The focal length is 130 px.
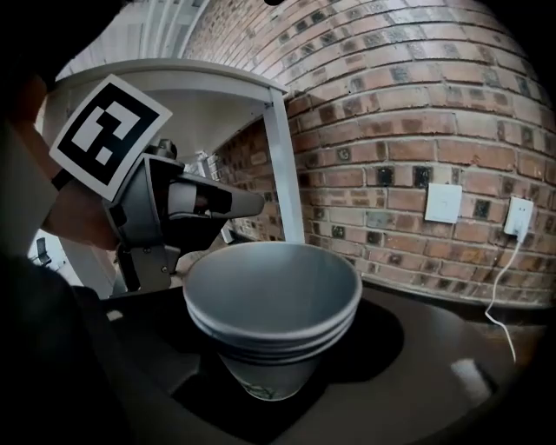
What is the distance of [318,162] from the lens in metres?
0.360

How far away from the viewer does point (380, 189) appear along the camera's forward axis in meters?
0.268

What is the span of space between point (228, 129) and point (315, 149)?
362 mm

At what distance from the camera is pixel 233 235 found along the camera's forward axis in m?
1.045

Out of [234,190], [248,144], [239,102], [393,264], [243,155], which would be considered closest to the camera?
[234,190]

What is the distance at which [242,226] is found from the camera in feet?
2.822

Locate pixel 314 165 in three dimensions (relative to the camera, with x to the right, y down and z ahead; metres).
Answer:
(0.114, -0.162, 0.374)

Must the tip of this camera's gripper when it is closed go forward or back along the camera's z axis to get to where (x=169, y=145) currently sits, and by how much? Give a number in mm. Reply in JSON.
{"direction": "back", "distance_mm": 19}

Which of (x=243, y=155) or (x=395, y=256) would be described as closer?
(x=395, y=256)

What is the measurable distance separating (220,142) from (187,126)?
257mm

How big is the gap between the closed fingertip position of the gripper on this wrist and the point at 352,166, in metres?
0.338

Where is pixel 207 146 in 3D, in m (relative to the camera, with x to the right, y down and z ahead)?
(-0.402, -0.421, 0.653)

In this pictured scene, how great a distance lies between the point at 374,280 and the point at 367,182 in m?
0.315

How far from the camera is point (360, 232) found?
1.135ft

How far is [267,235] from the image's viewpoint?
0.696 metres

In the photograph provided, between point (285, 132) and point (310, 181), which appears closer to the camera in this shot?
point (285, 132)

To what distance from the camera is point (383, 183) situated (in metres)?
0.259

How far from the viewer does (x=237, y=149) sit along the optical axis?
1.983ft

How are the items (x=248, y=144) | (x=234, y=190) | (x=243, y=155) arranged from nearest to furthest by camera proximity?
1. (x=234, y=190)
2. (x=248, y=144)
3. (x=243, y=155)

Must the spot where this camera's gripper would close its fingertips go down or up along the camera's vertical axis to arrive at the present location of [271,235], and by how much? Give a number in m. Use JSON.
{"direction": "down", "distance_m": 0.035}

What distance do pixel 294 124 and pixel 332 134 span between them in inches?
5.09

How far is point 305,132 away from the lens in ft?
1.141

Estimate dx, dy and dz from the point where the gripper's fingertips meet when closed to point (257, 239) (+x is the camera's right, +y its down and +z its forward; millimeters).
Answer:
(-108, 72, 680)

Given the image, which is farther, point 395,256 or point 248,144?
point 248,144

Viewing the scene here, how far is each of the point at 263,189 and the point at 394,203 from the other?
48.4 cm

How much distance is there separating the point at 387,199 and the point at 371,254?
172 mm

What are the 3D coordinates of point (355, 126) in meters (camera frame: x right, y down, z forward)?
(0.193, -0.225, 0.251)
